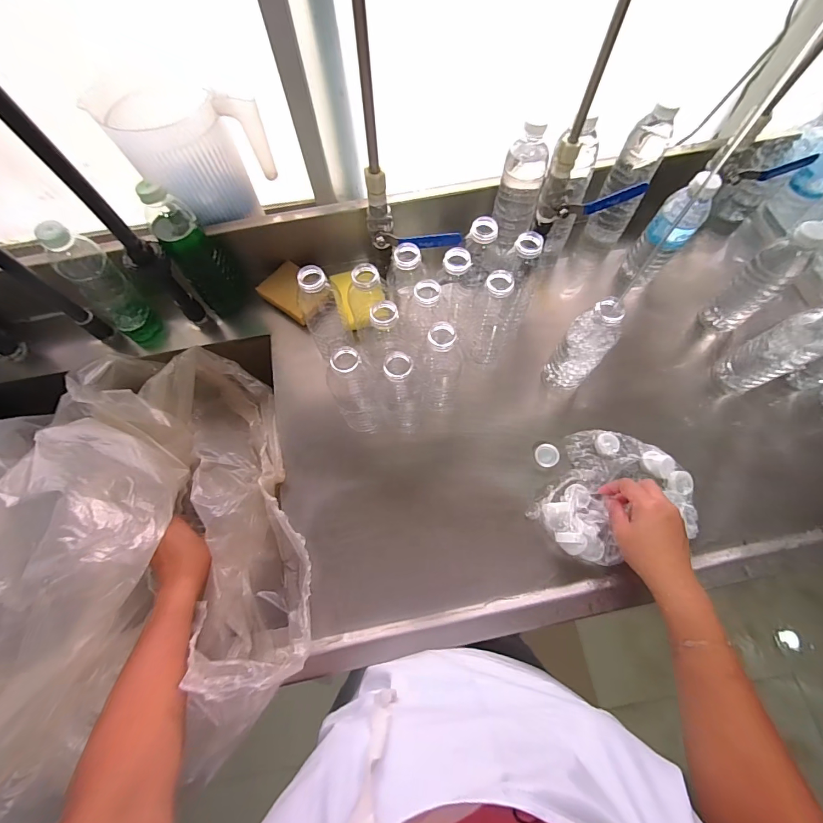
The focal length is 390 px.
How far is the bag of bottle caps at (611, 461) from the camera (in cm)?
50.5
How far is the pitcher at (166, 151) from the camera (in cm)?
54.4
